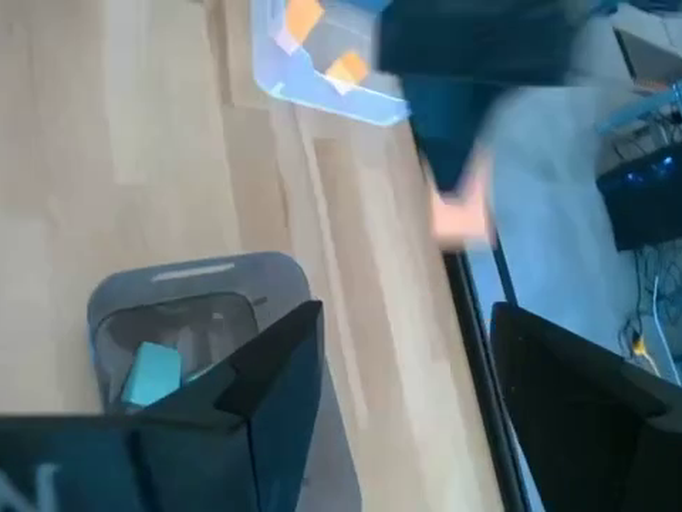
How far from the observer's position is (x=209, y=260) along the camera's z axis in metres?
0.30

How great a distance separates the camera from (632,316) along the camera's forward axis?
2527mm

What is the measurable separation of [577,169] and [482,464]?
254.6 centimetres

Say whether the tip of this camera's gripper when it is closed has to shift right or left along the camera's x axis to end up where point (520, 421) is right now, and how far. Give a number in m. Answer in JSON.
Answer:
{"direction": "right", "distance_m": 0.020}

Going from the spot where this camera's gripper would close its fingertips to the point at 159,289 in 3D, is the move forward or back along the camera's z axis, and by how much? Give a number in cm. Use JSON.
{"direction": "forward", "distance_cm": 21.1}

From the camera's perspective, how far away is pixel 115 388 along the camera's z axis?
32.2cm

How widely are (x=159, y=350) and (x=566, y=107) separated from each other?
2967 millimetres

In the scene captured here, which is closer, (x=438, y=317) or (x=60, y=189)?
(x=60, y=189)

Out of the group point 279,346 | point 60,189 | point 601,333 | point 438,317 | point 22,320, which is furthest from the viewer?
point 601,333

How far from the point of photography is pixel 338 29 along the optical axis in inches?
21.20

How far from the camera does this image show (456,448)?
471 mm

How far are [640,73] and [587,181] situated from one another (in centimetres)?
156.7

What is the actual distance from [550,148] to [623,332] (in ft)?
3.53

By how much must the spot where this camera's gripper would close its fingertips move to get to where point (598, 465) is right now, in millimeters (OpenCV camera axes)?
(22, 12, -44)

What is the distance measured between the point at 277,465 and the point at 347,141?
0.45 metres

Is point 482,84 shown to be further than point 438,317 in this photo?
No

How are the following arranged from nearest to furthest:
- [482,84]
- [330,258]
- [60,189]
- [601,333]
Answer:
[482,84], [60,189], [330,258], [601,333]

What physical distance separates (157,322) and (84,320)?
0.05 meters

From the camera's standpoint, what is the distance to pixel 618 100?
10.427ft

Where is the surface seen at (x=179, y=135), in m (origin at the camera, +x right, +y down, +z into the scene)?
(-0.138, -0.103, 0.399)

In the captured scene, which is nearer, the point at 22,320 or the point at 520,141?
the point at 22,320

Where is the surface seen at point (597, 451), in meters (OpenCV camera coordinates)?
(0.037, 0.028, 0.064)

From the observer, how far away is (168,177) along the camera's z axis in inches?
15.11

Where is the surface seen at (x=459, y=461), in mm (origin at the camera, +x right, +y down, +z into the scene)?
(123, 212, 469)

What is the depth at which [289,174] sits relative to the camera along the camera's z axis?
451mm

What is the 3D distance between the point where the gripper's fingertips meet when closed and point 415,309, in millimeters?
391

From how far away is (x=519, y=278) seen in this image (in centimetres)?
203.2
